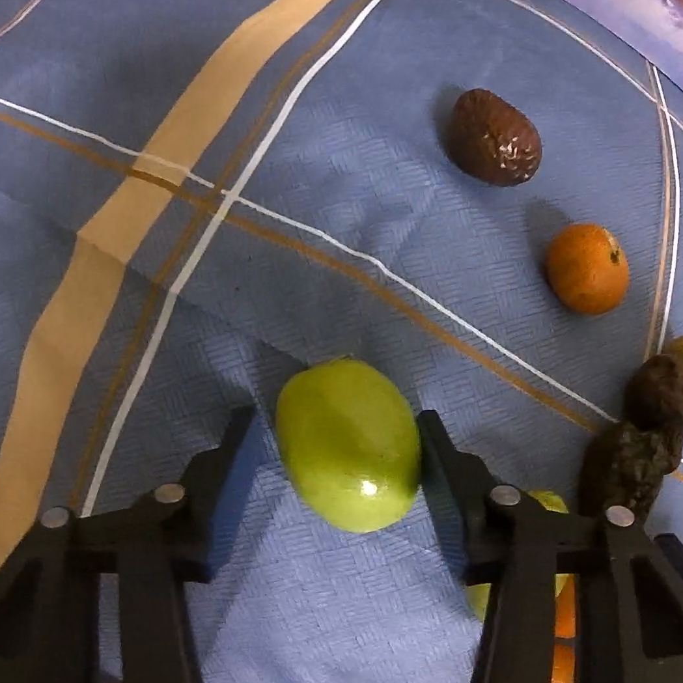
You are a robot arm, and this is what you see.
Which half of the frame is the better place to drop a tool that must not touch the tan round fruit seen at (588, 272), right or left?
Answer:
left
If a loop walks image rows from top to bottom, which of the dark brown fruit seen at (490, 140) or the tan round fruit seen at (588, 272) does it hit last?
Answer:
the tan round fruit
Which side of the large green fruit seen at (346, 430) needs a block so the tan round fruit seen at (588, 272) can't slide sideways into it, right or left, from the camera's view?
Answer:
right
If you widened the canvas to add room next to the large green fruit seen at (346, 430) on the side away from the dark brown fruit seen at (490, 140), which edge would you extend, right or left?
Answer:
left
